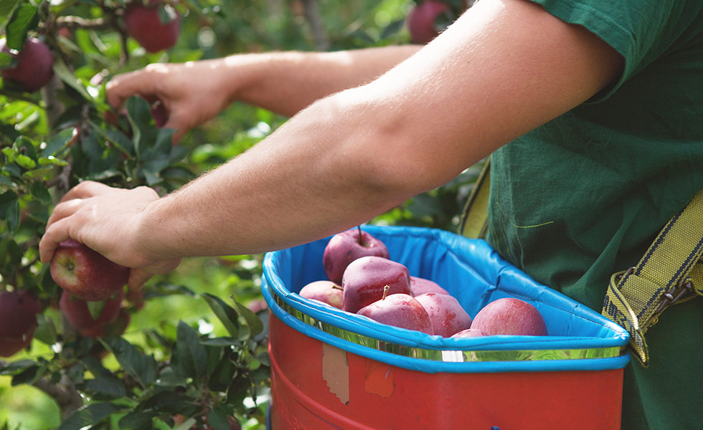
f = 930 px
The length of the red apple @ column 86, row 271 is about 8.2 cm.
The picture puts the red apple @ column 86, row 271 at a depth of 101.0 cm.
